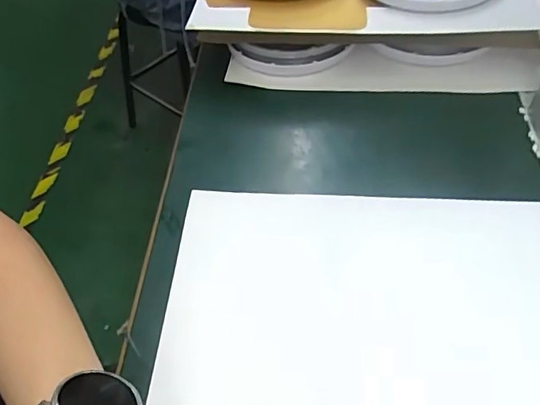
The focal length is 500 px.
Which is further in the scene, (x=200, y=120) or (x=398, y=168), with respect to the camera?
(x=200, y=120)

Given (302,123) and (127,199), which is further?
(127,199)

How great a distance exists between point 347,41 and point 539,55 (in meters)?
0.17

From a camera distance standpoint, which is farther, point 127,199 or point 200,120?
point 127,199

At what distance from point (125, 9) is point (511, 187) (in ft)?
3.65

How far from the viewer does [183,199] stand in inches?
15.21

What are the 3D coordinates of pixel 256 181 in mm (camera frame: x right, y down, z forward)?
(-12, -17, 399)

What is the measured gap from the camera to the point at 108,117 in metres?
1.71

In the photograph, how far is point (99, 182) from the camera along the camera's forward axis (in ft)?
4.90

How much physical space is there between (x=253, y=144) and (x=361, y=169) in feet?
0.31

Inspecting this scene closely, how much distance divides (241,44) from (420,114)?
180 millimetres

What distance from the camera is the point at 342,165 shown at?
0.41 meters

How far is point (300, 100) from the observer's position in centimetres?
48.0

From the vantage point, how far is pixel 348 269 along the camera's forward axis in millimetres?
428

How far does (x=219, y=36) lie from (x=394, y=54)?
0.547ft

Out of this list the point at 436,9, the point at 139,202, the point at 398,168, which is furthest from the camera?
the point at 139,202

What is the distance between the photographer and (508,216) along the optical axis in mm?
388

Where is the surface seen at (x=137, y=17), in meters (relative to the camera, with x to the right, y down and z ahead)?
(-0.329, -0.454, 1.210)

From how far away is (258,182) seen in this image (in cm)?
39.9

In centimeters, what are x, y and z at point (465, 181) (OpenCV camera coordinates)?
(14.4, -1.5, 38.8)

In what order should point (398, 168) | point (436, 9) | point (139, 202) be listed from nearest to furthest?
point (398, 168)
point (436, 9)
point (139, 202)

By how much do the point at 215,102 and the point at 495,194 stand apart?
249mm

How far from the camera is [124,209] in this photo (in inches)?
54.91
